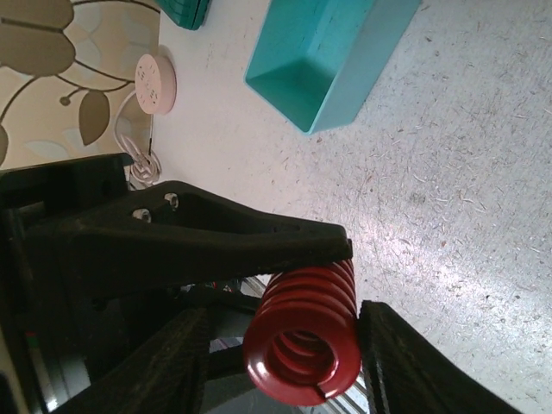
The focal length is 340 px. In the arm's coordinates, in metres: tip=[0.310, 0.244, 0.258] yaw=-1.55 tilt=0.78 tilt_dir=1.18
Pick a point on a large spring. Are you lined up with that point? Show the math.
Large spring: at (302, 354)
Spot straight below the gripper: (276, 321)
Gap right in the image ≈ 0.006 m
Gap up in the image ≈ -0.009 m
Image right, in the arm's axes = (cos(yaw), sin(yaw)) = (cos(-1.55), sin(-1.55)) = (0.021, -1.000)
Image up, in the arm's axes = (-sin(yaw), cos(yaw)) = (1.000, 0.021)
Move = gap right × image right + gap up × image up = 0.006 × (0.021, -1.000) + (-0.009) × (1.000, 0.021) = (-0.009, -0.006) m
Goal = tip + move = (0.310, 0.244) + (-0.009, -0.006) = (0.301, 0.238) m
Distance to move = √((-0.009)² + (-0.006)²) = 0.011 m
Lined up (within 0.02 m)? 0.011 < 0.02, so yes
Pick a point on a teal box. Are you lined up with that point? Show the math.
Teal box: at (323, 52)
Spot straight below the gripper: (276, 321)
Gap right in the image ≈ -0.162 m, after correcting for the viewing angle (in raw pixels, the point is right of the landing spot)
Gap up in the image ≈ 0.146 m
Image right, in the arm's axes = (cos(yaw), sin(yaw)) = (cos(-1.55), sin(-1.55)) = (0.021, -1.000)
Image up, in the arm's axes = (-sin(yaw), cos(yaw)) = (1.000, 0.021)
Move = gap right × image right + gap up × image up = -0.162 × (0.021, -1.000) + 0.146 × (1.000, 0.021) = (0.143, 0.165) m
Goal = tip + move = (0.310, 0.244) + (0.143, 0.165) = (0.453, 0.409) m
Distance to move = √(0.143² + 0.165²) = 0.218 m
Lined up (within 0.02 m)? 0.218 ≥ 0.02, so no
